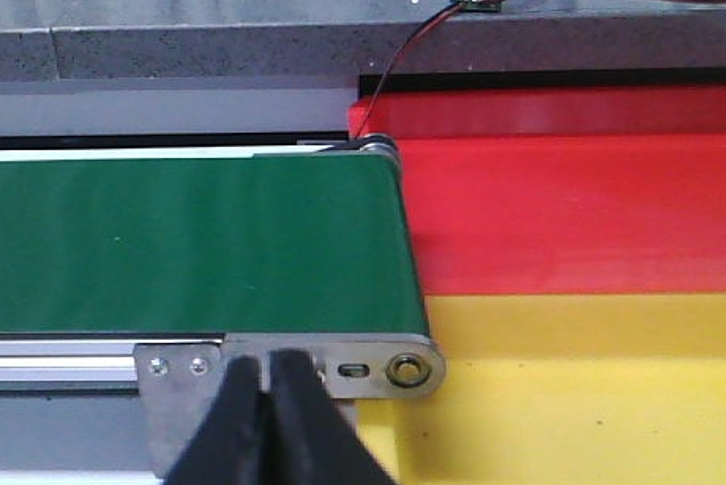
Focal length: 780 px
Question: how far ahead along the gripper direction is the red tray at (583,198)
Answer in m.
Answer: 0.369 meters

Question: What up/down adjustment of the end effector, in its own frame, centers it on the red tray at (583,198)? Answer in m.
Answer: down by 0.100 meters

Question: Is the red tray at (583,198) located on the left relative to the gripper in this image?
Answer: no

